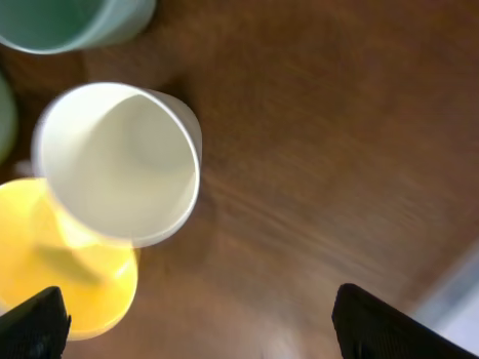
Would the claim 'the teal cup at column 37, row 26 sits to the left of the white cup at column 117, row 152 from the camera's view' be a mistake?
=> no
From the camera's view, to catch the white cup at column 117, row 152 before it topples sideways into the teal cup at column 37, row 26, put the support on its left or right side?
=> left
